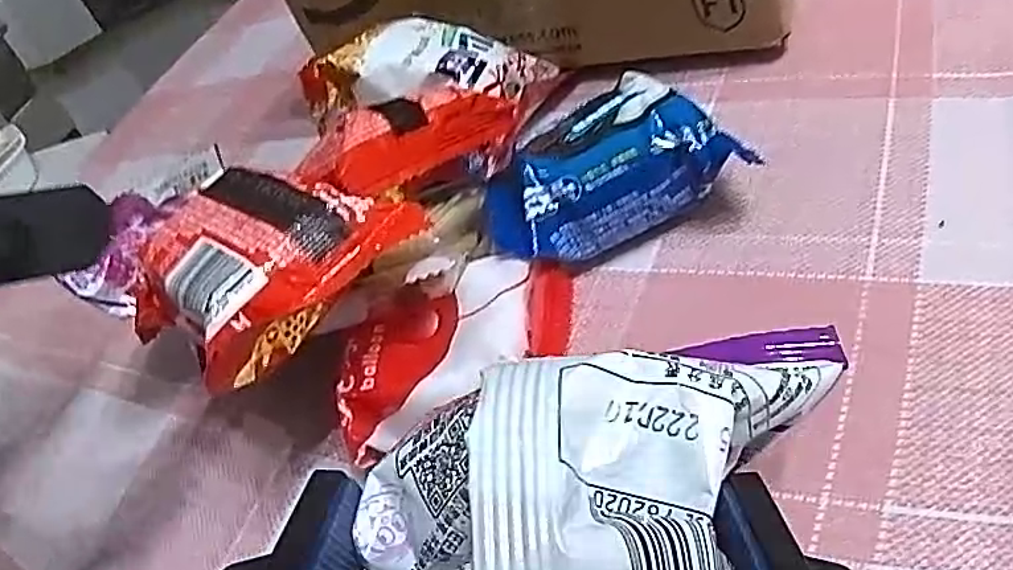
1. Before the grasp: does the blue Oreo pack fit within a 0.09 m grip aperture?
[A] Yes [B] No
A
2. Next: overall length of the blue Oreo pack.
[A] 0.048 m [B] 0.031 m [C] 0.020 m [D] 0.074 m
D
